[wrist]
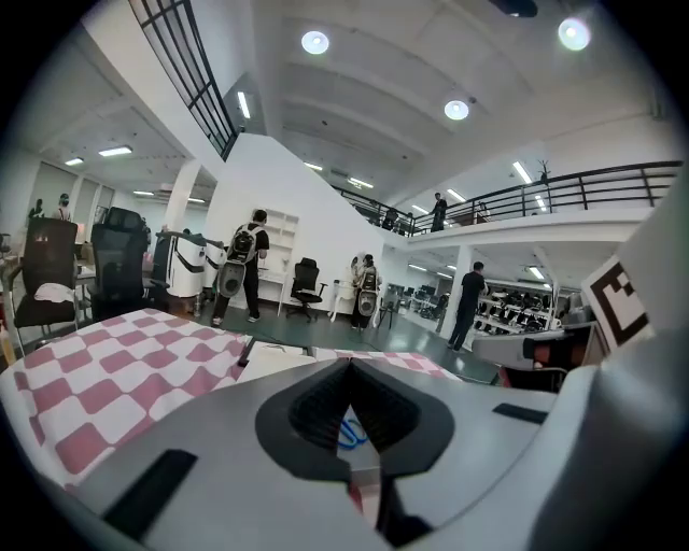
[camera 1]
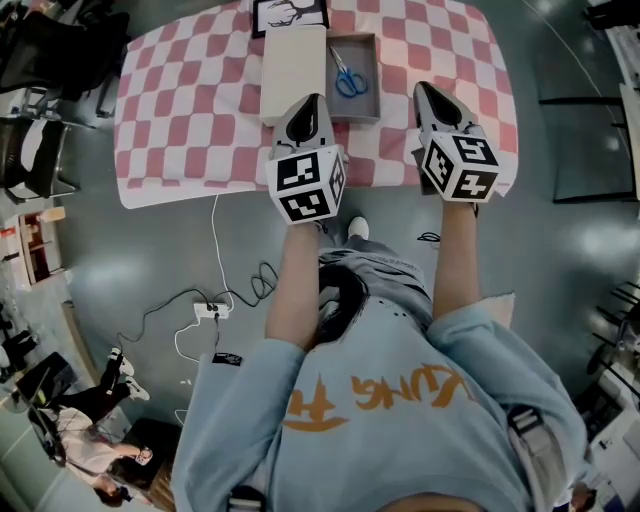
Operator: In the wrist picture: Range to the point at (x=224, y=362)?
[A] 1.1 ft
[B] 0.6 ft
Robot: [A] 1.1 ft
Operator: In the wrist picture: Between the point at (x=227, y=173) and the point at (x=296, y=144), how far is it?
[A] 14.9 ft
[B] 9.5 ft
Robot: [A] 14.9 ft
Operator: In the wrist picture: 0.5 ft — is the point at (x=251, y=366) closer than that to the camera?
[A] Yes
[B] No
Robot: [B] No
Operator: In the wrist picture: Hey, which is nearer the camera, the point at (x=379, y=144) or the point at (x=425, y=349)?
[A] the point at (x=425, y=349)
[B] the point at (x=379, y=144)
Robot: [A] the point at (x=425, y=349)
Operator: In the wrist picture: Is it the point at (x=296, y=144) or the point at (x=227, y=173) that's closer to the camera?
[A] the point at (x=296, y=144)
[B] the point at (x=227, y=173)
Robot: [B] the point at (x=227, y=173)
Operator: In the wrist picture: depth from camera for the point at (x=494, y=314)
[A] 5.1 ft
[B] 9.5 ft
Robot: [B] 9.5 ft
